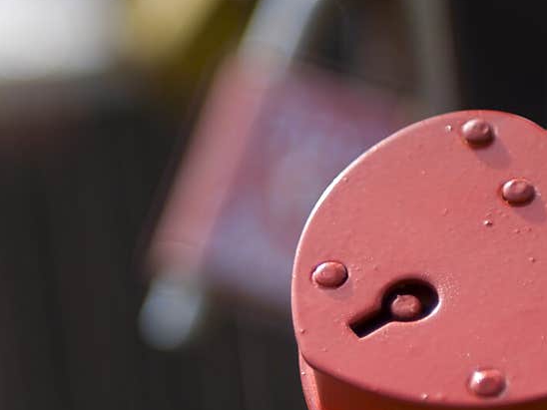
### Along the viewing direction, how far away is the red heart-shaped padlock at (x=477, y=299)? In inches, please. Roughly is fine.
12 in

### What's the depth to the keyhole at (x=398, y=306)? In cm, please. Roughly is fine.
31 cm

